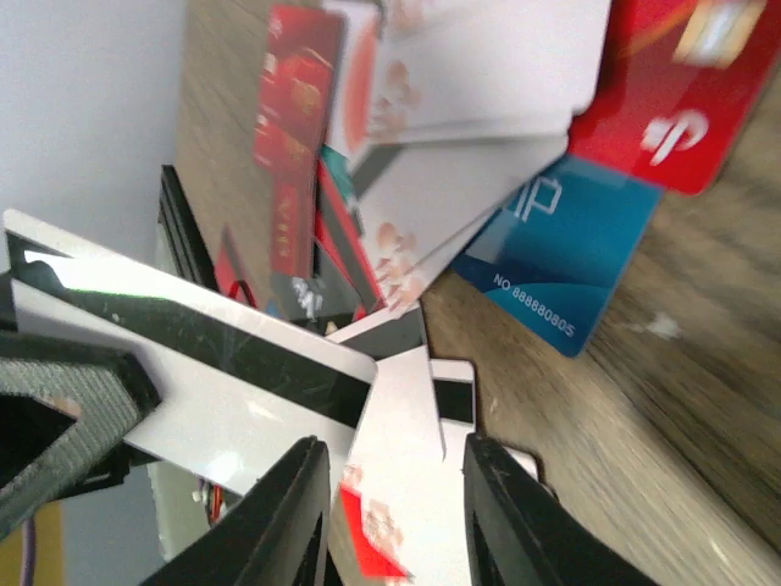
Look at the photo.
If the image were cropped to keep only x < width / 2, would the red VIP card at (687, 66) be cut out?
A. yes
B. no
A.

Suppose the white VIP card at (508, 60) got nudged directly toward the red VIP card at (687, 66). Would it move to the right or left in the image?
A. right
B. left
A.

